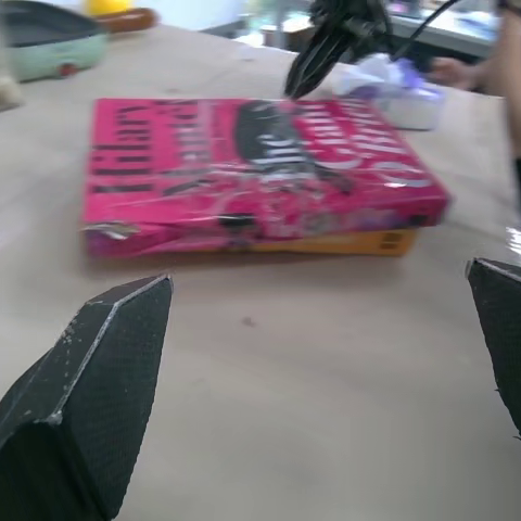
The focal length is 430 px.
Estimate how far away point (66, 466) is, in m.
0.058
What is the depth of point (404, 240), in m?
0.310
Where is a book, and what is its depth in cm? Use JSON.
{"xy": [259, 163], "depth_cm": 29.0}
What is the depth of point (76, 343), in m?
0.064
